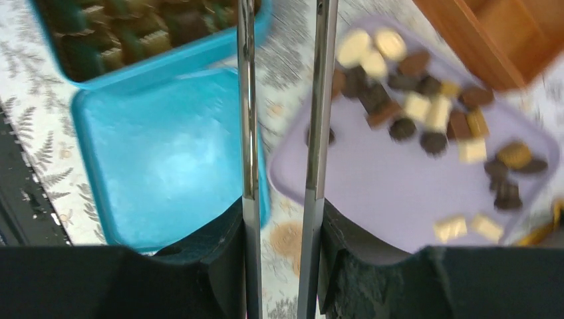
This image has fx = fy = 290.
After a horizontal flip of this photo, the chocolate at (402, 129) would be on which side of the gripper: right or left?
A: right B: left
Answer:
B
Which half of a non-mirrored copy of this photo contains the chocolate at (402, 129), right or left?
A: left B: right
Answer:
B
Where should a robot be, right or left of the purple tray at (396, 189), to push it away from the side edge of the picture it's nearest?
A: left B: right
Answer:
B
